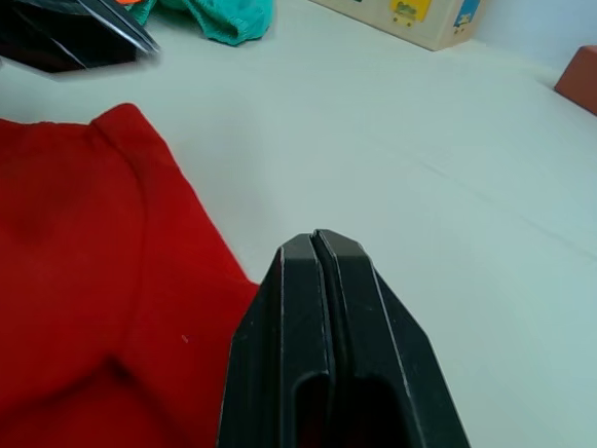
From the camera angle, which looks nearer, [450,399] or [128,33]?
[450,399]

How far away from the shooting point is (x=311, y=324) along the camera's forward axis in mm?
62

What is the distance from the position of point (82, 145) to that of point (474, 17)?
0.536 metres

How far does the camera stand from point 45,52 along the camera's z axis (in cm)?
12.0

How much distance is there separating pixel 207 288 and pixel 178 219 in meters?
0.042

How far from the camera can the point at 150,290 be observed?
5.44 inches

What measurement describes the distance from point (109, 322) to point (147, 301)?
1.3 cm

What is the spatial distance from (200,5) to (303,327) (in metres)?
0.356

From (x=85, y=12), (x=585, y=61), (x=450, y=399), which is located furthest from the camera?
(x=585, y=61)

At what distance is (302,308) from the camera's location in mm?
64

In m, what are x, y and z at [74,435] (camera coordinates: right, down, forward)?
(-0.062, 0.058, 0.108)

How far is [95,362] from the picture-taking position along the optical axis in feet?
0.387

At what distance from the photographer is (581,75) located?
432mm

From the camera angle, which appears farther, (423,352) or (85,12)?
(85,12)

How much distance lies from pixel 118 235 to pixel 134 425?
0.070m

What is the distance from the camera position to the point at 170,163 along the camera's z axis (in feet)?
0.648

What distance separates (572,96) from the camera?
0.443 m

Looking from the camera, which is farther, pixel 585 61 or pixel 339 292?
pixel 585 61

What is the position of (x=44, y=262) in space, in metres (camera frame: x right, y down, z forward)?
(-0.088, 0.013, 0.137)

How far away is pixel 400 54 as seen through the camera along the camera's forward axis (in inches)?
18.58

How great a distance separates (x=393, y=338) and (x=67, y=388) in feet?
0.335

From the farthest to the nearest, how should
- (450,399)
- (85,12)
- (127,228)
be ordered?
(127,228) > (85,12) > (450,399)

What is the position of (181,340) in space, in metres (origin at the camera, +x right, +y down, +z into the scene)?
(-0.037, 0.037, 0.127)
